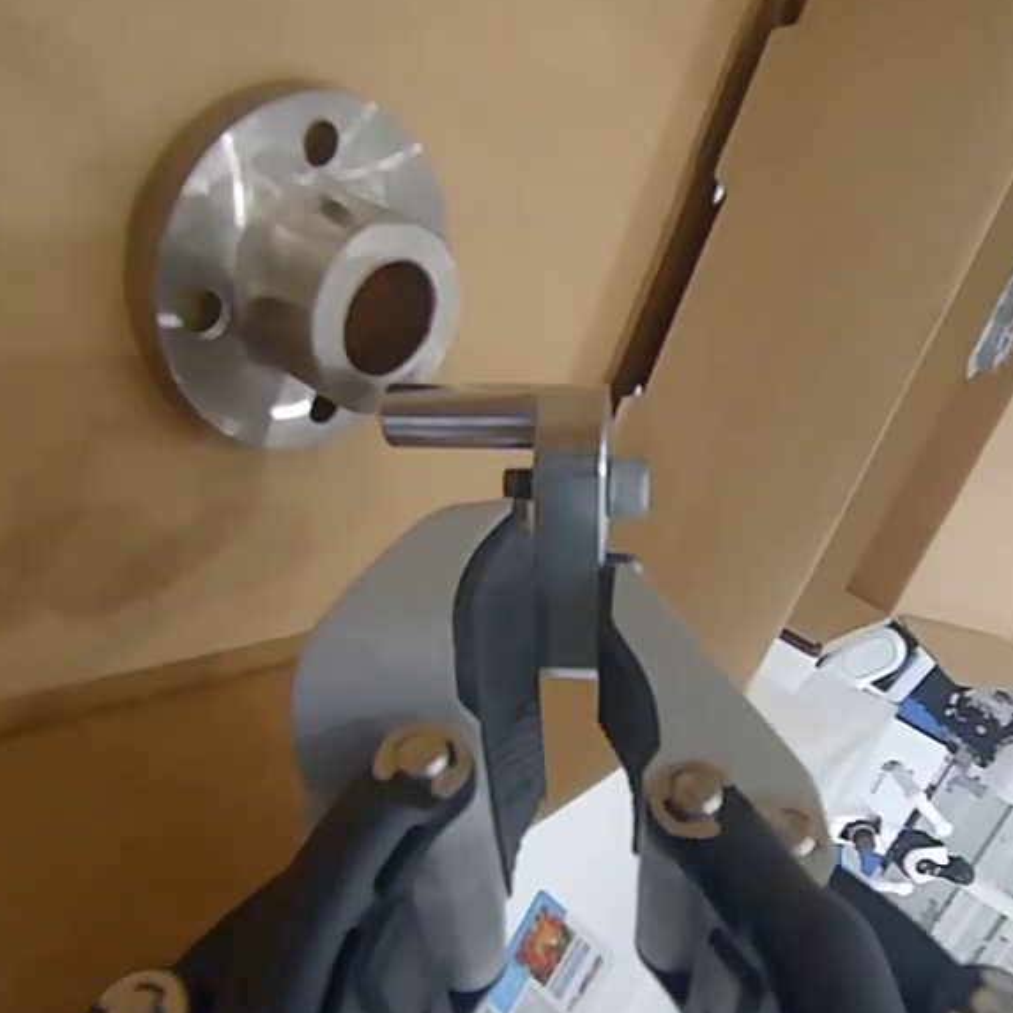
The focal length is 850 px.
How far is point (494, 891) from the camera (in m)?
0.096
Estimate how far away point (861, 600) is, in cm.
55.1
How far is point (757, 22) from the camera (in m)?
0.215
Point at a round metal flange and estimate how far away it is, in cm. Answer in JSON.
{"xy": [304, 287], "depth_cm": 11.8}
